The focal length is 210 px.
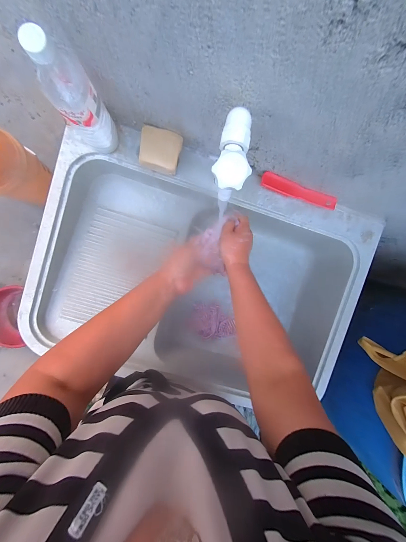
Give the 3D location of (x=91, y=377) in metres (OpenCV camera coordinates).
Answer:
(-0.157, 0.150, 0.295)

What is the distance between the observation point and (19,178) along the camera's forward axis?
1.173 metres

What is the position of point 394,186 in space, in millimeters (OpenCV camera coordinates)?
(373, -164, 408)

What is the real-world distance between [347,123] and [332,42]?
118 mm

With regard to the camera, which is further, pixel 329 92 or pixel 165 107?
pixel 165 107

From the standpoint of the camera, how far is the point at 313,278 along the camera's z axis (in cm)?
69.2

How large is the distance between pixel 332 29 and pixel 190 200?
0.404 m

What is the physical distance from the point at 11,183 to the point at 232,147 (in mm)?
1464

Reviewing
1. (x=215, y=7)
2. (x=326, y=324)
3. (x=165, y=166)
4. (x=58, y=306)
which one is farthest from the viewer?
(x=326, y=324)

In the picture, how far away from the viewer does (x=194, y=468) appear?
0.669 feet

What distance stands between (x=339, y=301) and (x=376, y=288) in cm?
62.0

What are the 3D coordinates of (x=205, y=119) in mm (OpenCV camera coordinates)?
(4, -273, 378)

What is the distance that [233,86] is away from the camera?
0.961 ft

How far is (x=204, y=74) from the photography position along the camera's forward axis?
0.289m

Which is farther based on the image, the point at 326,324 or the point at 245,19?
the point at 326,324

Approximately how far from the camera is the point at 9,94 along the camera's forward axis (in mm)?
1452

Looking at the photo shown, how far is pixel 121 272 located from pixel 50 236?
17.9 cm

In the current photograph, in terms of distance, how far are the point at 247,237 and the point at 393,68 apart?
0.963 ft

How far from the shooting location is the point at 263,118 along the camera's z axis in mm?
336

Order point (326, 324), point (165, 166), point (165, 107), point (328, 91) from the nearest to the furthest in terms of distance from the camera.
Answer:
point (328, 91), point (165, 107), point (165, 166), point (326, 324)

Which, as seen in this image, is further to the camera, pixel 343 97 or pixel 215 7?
pixel 343 97

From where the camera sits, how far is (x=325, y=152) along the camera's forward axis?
1.207 feet

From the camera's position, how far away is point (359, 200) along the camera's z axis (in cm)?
49.7
